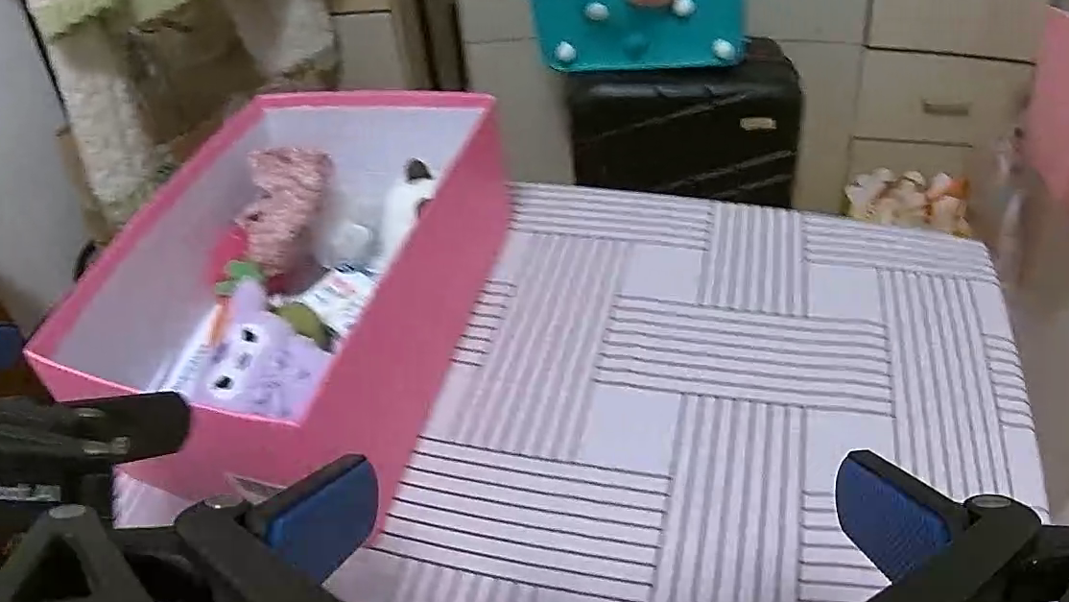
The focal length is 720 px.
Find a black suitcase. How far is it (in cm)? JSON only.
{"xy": [688, 124], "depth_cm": 98.7}
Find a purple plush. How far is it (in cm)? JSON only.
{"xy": [261, 364], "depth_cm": 35.6}
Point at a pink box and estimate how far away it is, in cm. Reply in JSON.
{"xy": [386, 364], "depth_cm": 33.4}
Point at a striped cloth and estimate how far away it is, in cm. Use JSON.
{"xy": [712, 364], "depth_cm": 42.0}
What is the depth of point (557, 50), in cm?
96.9
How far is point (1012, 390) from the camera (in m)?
0.392
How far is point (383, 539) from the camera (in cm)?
33.9
